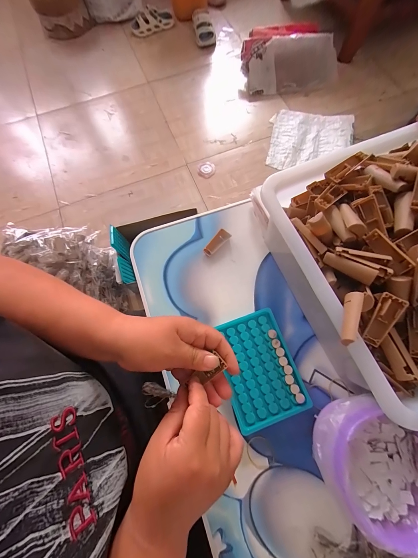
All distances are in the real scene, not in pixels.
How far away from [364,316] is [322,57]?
62.96 inches

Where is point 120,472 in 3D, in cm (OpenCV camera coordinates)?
(-8.4, 18.4, 21.8)

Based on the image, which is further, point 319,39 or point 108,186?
point 319,39

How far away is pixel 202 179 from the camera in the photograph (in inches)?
40.66

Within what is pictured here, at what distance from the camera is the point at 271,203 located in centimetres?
26.6

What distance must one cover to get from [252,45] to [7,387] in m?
1.623

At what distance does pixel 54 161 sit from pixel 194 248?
3.818 ft

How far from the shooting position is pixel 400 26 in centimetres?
125.9

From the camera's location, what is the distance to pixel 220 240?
1.206 ft

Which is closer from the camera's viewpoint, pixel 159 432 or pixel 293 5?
pixel 159 432

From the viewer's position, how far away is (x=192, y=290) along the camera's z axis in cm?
34.5

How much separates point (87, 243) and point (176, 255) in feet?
1.627

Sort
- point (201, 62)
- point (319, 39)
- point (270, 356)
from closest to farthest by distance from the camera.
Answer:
point (270, 356), point (319, 39), point (201, 62)

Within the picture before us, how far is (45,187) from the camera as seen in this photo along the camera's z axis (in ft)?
3.469

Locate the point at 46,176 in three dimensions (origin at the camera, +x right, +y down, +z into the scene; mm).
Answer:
(-767, -484, 1080)

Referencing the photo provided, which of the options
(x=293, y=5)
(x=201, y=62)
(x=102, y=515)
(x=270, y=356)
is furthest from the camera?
(x=293, y=5)

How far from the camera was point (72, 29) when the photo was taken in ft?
4.682

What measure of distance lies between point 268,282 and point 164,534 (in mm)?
290

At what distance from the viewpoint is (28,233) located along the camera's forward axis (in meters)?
0.641

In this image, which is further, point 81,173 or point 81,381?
point 81,173

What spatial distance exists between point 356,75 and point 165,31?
1.167m

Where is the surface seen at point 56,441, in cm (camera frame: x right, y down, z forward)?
(-12.1, 12.8, 18.0)

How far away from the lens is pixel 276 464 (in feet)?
0.916
